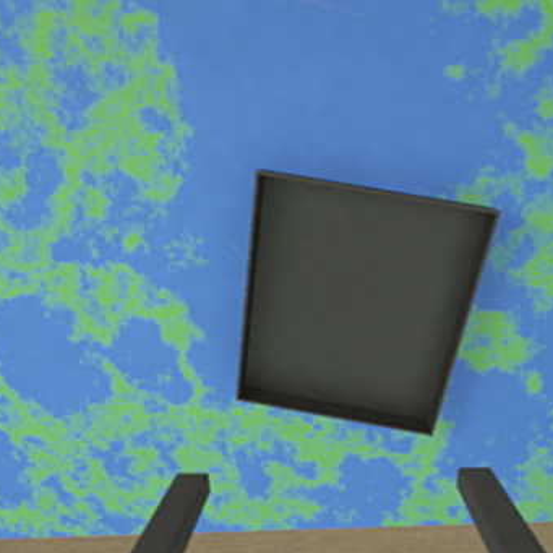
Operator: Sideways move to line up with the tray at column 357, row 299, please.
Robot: 2.3 cm right.
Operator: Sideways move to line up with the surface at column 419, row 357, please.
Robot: 7.6 cm right.
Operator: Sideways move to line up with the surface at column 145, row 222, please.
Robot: 14.9 cm left.
